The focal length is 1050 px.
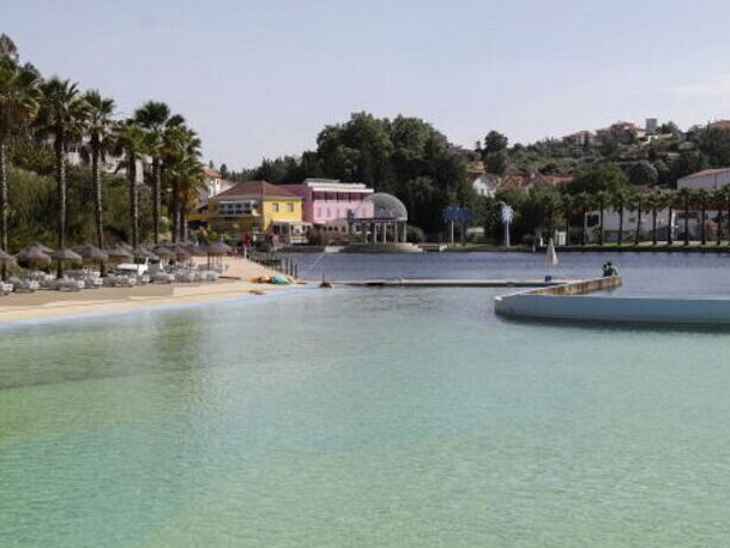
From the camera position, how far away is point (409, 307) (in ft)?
143

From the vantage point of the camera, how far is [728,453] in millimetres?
14008

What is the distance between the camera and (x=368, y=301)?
4768 centimetres

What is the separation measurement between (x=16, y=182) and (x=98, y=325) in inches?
1226

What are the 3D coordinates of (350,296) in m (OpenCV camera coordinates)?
(-0.70, 1.12, 51.20)

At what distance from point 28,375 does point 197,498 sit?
38.4 ft

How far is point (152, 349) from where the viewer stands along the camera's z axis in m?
27.9

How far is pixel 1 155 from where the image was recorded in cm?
4753

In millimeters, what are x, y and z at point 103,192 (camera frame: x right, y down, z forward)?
(-17990, -5589, 72740)

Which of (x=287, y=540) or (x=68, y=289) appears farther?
(x=68, y=289)

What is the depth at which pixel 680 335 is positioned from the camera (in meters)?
31.2

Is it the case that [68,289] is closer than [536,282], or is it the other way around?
[68,289]

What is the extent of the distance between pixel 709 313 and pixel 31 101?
102 feet

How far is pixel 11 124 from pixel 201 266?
23492 millimetres

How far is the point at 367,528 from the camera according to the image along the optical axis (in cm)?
1061

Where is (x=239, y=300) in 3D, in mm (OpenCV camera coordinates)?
(-5532, 1171, 46174)

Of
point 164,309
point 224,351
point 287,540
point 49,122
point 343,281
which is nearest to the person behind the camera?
point 287,540

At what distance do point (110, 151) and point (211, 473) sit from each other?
48.5 metres

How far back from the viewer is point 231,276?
62.6m

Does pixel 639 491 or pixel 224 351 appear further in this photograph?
pixel 224 351

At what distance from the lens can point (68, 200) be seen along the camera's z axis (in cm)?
6715

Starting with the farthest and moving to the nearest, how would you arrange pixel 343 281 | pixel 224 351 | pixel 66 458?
pixel 343 281 → pixel 224 351 → pixel 66 458

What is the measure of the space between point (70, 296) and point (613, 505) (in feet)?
120
